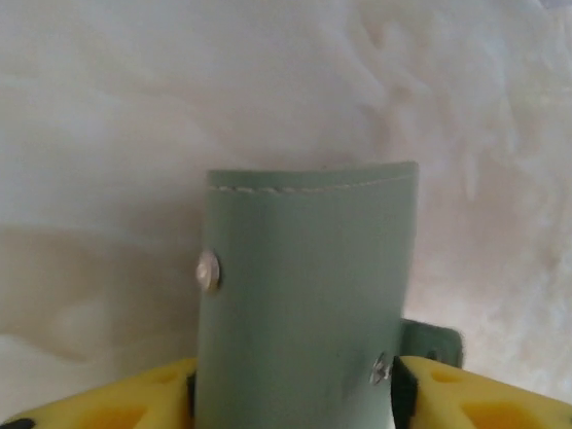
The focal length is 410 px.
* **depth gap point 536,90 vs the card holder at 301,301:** 8.7 centimeters
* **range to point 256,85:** 9.9 centimeters
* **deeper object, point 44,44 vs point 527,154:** point 527,154
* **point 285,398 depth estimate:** 7.0 centimeters
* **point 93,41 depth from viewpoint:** 8.1 centimeters
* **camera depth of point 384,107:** 12.0 centimeters
